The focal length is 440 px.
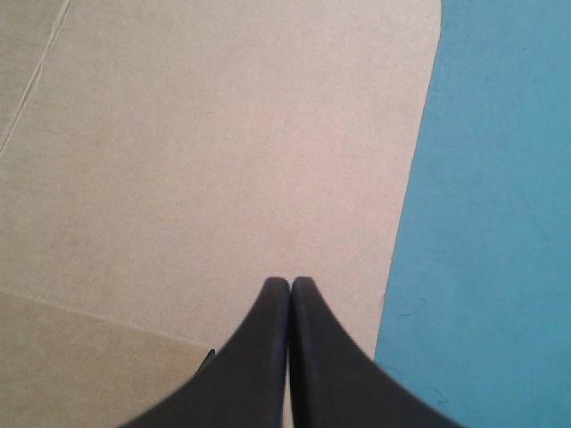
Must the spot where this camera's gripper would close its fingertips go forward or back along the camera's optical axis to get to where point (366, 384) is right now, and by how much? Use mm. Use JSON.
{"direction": "back", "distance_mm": 51}

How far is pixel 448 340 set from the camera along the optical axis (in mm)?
295

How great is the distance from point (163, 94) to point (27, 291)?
0.160 meters

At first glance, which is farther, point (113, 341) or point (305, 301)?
point (113, 341)

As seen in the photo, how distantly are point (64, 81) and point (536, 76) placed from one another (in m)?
0.357

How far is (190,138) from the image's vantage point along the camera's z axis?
12.50 inches

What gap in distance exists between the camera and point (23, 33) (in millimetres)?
329

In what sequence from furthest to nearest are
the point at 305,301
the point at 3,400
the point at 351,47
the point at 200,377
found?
1. the point at 351,47
2. the point at 3,400
3. the point at 305,301
4. the point at 200,377

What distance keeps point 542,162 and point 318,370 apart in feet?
1.045

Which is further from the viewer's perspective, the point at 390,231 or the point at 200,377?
the point at 390,231

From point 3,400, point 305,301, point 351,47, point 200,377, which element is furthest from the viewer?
point 351,47

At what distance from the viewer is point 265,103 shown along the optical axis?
32.8 cm

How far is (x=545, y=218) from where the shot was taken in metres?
0.319

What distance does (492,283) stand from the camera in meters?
0.306

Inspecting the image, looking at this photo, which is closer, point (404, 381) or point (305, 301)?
point (305, 301)

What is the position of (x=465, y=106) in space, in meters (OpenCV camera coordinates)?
(0.137, -0.066, 0.337)

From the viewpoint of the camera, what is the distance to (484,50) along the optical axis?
35.0cm

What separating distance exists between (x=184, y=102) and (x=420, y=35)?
7.56 inches

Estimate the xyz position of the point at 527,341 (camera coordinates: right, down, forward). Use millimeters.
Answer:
(163, 100, 298)

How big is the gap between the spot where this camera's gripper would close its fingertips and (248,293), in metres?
0.177

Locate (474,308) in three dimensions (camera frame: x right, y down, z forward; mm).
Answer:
(128, 78, 301)

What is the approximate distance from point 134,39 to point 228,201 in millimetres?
145

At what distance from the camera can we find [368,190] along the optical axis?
0.316 metres

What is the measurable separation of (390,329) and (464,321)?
51mm

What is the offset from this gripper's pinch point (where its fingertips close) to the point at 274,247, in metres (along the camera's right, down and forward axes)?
(-0.008, 0.005, 0.180)

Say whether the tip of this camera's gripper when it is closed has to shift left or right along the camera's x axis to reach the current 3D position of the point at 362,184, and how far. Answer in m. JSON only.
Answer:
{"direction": "right", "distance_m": 0.055}

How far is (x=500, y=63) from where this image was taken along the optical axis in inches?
13.71
